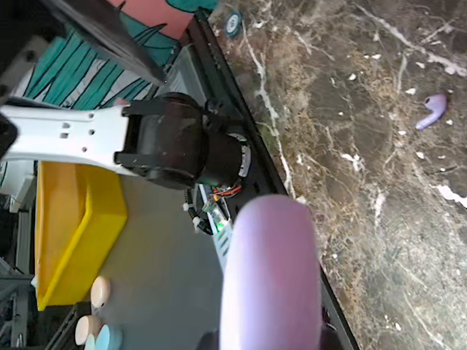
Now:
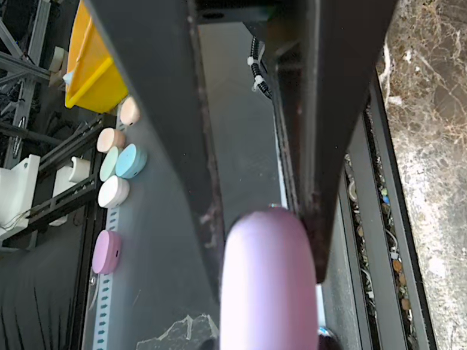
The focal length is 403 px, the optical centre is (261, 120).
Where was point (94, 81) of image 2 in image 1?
[61, 272]
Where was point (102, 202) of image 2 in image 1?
out of view
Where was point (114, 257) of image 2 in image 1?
out of view
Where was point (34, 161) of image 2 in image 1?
out of view
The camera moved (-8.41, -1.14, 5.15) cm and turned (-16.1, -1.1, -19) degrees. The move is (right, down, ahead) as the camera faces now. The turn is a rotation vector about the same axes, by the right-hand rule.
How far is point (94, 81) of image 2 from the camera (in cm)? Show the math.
Match in image 1: (61, 272)
Lens distortion: small, but non-square pixels can throw off triangulation
Depth ≈ 69.4 cm
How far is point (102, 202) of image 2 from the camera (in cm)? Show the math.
Match in image 1: out of view, so can't triangulate
Depth ≈ 65.2 cm
